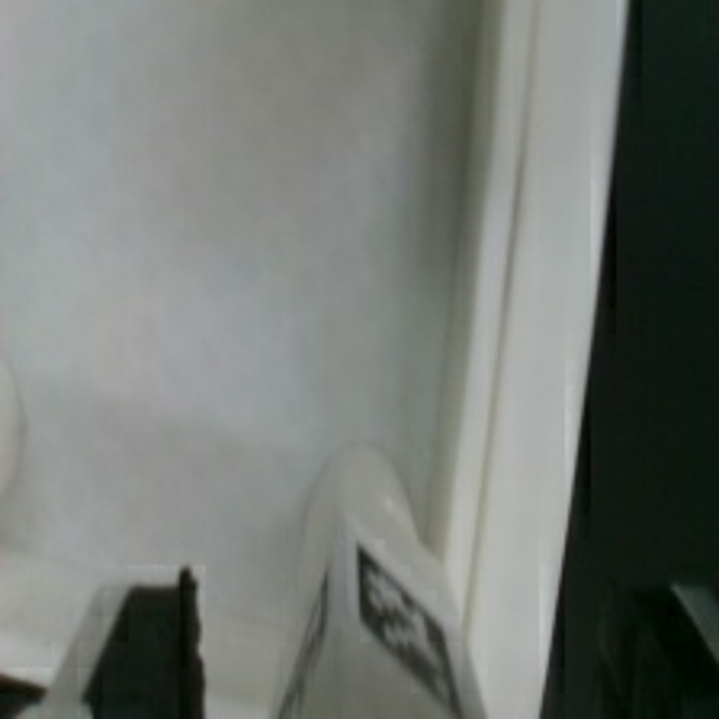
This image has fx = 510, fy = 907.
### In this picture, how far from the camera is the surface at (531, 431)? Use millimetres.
123

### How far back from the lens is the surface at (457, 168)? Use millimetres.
142

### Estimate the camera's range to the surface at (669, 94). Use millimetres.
144

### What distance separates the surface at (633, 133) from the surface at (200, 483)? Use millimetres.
136

